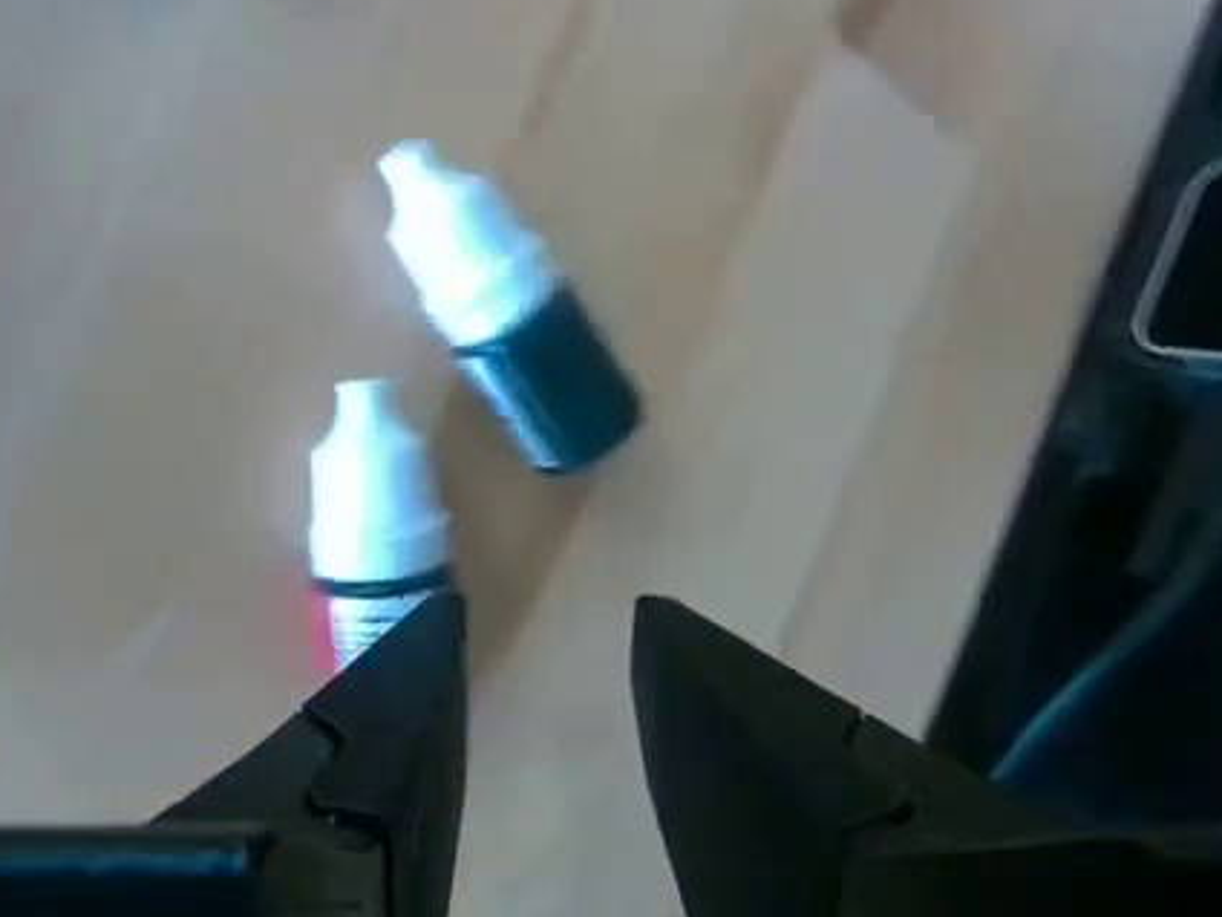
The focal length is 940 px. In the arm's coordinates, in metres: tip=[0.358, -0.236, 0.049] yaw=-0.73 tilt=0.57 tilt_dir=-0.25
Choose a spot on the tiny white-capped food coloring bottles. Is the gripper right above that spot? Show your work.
Tiny white-capped food coloring bottles: pixel (376, 514)
Going straight down, the gripper lands at: (428, 586)
Error right in the picture ≈ -0.014 m
Error up in the picture ≈ 0.014 m
Picture right, in the arm's axes = (cos(yaw), sin(yaw)) = (cos(-0.73), sin(-0.73)) = (0.745, -0.667)
Picture up, in the arm's axes = (-sin(yaw), cos(yaw)) = (0.667, 0.745)
Move = error right * picture right + error up * picture up = -0.014 * (0.745, -0.667) + 0.014 * (0.667, 0.745) = (-0.001, 0.020) m
Target = tip + move = (0.358, -0.236) + (-0.001, 0.020) = (0.357, -0.216) m
Distance to move = sqrt((-0.001)^2 + 0.020^2) = 0.02002 m
Lined up (within 0.02 m)? 0.02002 >= 0.02, so no
